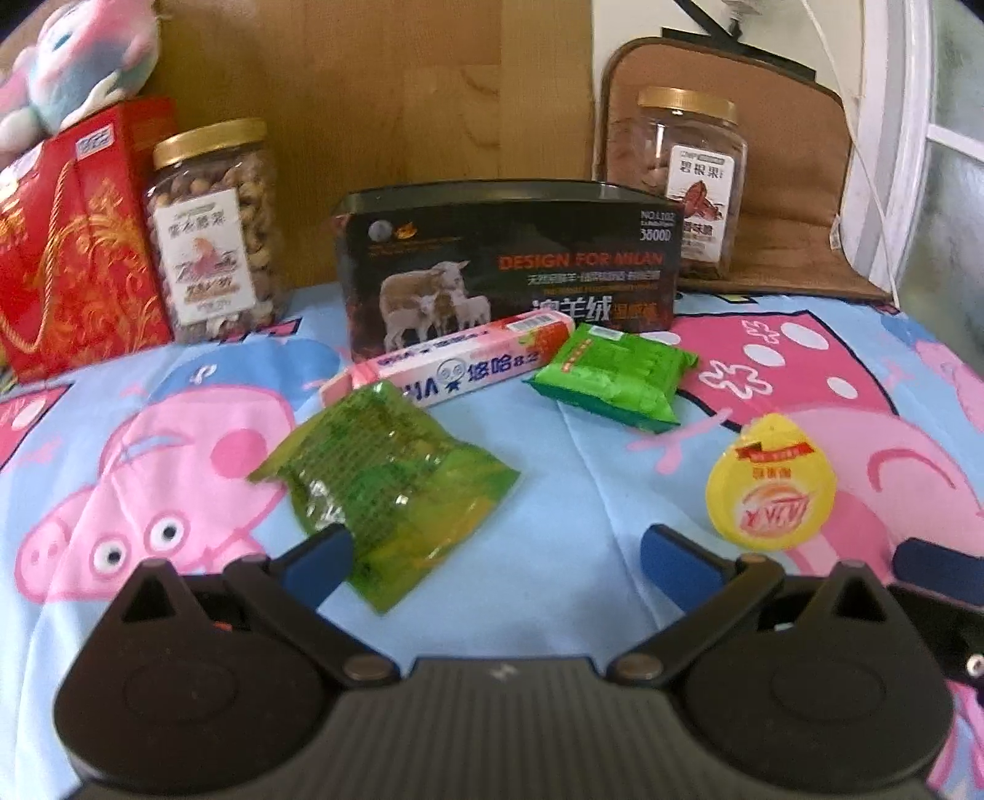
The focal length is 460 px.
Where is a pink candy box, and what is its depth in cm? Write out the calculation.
Pixel: (469, 359)
Opposite edges: (439, 337), (458, 395)
Size in pixels = √((458 − 439)² + (395 − 337)²) = 61 px
Actual size ≈ 2.9 cm
Distance = focal length × actual size / size in pixels = 460 × 2.9 / 61 = 21.9 cm
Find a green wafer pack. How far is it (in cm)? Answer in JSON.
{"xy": [374, 465], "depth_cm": 16.5}
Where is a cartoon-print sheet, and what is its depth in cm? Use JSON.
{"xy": [131, 484], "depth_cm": 16.2}
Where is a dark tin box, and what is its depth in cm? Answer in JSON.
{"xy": [432, 260], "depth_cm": 22.0}
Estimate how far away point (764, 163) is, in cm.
39.4
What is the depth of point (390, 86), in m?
0.316
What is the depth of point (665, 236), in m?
0.242
